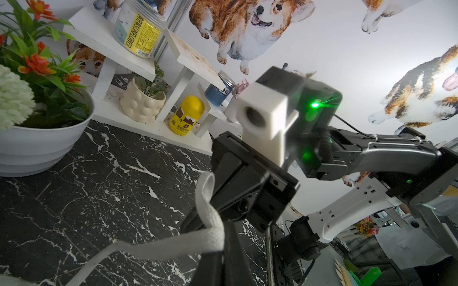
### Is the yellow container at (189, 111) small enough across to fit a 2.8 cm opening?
no

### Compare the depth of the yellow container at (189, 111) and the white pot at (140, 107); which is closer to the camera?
The nearer one is the white pot.

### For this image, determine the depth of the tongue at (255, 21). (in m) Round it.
It's roughly 0.59 m from the lens.

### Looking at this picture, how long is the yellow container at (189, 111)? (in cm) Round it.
That's around 13 cm.

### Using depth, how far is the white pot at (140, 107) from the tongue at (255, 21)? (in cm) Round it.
The distance is about 50 cm.

